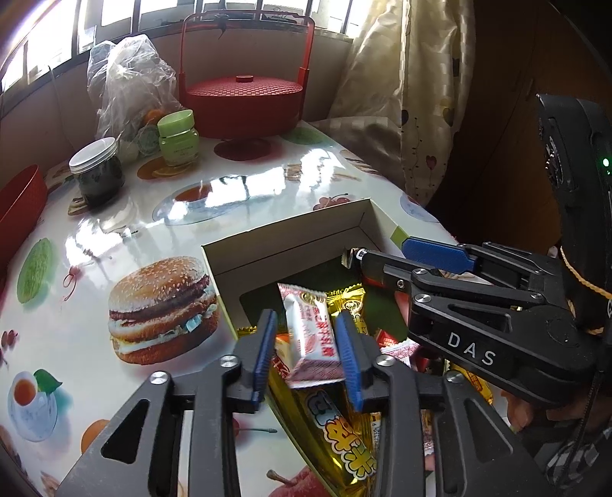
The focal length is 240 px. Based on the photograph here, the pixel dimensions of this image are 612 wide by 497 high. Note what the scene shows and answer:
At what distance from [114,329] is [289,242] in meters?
0.155

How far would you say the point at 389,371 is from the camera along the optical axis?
71 mm

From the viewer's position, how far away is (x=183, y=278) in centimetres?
16.4

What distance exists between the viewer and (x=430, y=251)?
0.151 m

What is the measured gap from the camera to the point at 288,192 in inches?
9.72

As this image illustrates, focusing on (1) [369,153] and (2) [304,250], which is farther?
(1) [369,153]

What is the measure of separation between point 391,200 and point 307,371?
0.747 feet

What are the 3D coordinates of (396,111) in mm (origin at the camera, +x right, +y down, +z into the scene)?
(242, -383, 496)

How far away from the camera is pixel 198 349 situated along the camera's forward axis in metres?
0.134

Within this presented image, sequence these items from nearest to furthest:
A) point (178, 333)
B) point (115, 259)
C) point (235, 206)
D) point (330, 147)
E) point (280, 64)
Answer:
point (178, 333), point (115, 259), point (235, 206), point (330, 147), point (280, 64)

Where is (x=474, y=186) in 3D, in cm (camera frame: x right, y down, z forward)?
(64.2, -26.5, 68.8)

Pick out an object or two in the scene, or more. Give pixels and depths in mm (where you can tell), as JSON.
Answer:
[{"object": "plastic bag", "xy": [126, 95]}, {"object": "tall handle", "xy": [305, 52]}, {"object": "open cardboard box", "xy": [283, 237], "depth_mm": 174}, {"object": "dark jar", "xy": [97, 172]}, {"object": "green jar", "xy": [177, 138], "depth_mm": 235}]

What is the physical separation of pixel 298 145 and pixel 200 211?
19.2cm

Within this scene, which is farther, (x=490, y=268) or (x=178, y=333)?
(x=178, y=333)

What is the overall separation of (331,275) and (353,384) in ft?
0.372

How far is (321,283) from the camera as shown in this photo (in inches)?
6.99

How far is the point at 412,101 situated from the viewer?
0.450 m

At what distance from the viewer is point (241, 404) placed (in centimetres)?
6.4
